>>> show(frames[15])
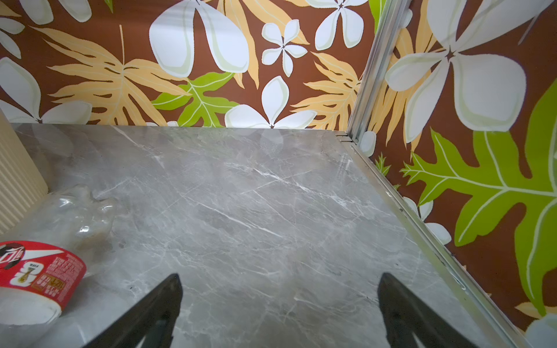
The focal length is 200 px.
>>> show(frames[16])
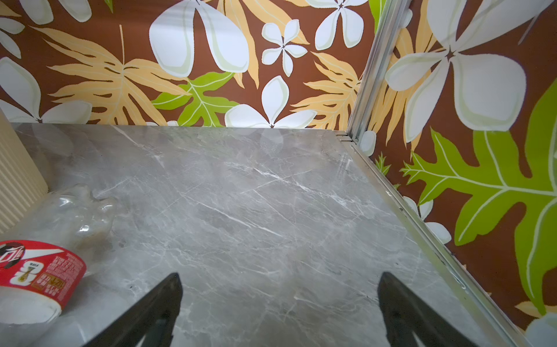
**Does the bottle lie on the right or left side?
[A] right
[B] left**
B

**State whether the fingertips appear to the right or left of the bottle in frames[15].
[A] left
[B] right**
B

